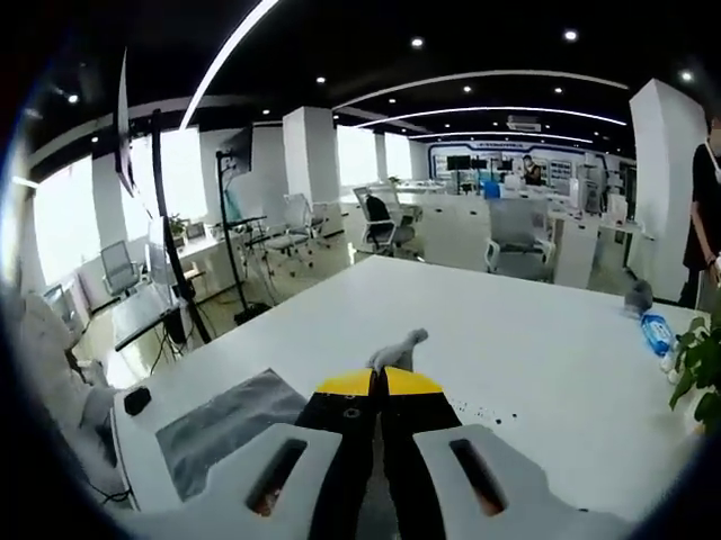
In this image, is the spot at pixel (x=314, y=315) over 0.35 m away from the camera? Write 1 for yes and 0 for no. 1
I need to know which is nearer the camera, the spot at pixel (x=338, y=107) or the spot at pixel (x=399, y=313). The spot at pixel (x=399, y=313)
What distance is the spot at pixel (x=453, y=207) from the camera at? Roughly 2.45 m
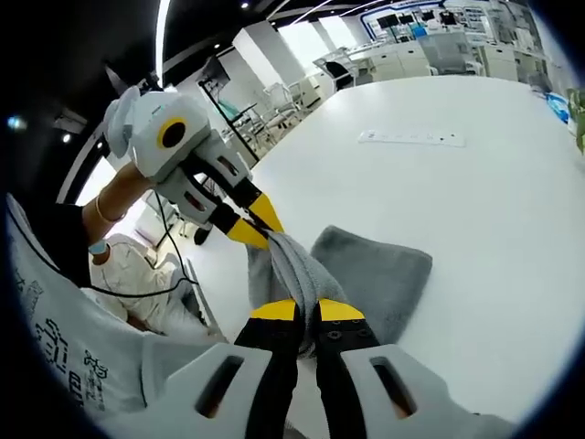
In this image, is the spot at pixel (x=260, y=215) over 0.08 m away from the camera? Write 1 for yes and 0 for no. 1
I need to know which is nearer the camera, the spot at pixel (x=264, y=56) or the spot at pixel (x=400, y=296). The spot at pixel (x=400, y=296)
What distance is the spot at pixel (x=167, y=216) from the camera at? Roughly 2.75 m
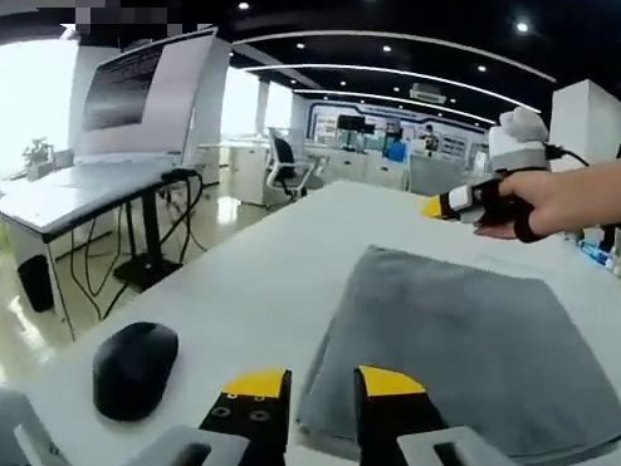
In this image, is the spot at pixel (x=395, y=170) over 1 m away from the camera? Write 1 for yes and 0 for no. 1
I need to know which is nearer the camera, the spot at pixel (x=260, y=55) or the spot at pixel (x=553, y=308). The spot at pixel (x=553, y=308)
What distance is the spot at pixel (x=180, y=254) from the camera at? Roughly 1.96 m
